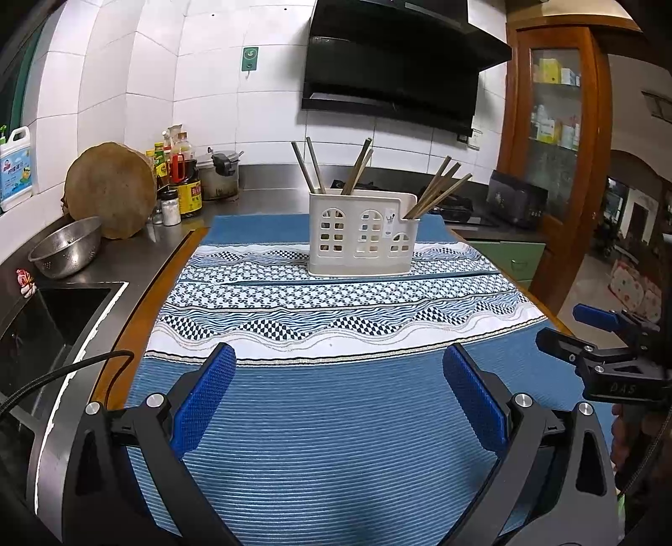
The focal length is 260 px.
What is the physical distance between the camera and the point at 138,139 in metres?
0.629

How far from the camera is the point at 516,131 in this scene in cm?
111.9

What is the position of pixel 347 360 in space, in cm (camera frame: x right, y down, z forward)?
(1.0, 10.7, 30.1)

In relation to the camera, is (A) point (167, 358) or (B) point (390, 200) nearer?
(A) point (167, 358)

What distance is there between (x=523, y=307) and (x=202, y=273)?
0.616 meters

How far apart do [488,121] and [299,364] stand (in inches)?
64.30

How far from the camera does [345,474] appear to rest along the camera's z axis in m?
0.177

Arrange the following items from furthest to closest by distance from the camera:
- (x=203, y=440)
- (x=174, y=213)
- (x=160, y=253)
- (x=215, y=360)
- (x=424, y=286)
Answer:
(x=174, y=213) > (x=160, y=253) > (x=424, y=286) > (x=203, y=440) > (x=215, y=360)

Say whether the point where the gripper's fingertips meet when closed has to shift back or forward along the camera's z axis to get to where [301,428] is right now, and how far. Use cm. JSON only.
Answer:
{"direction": "forward", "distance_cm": 8.7}

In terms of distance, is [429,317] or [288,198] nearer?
[429,317]

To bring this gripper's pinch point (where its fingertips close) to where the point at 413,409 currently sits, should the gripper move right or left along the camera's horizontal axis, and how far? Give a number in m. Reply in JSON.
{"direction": "right", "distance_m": 0.081}

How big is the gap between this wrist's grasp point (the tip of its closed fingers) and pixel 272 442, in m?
0.156

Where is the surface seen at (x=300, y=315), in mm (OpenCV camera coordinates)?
(-56, 63, 368)

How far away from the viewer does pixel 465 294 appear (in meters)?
0.440

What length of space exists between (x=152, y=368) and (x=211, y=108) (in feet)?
3.763

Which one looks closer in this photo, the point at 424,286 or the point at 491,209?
the point at 424,286

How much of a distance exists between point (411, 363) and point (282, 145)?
1.102 metres

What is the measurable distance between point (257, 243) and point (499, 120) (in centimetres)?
158.0

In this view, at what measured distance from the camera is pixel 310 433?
214 millimetres

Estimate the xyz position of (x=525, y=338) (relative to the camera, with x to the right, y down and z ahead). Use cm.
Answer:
(30.9, 11.0, 33.9)

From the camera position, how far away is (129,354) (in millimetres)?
258

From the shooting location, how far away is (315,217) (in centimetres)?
40.7

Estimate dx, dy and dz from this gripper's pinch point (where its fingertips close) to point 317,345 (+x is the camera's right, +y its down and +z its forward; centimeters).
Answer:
(-2.8, 5.9, 18.9)

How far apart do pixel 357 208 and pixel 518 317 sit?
349 mm

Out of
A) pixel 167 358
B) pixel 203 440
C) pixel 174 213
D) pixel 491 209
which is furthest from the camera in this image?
pixel 491 209

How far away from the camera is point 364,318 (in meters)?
0.373

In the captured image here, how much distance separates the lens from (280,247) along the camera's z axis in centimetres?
55.2
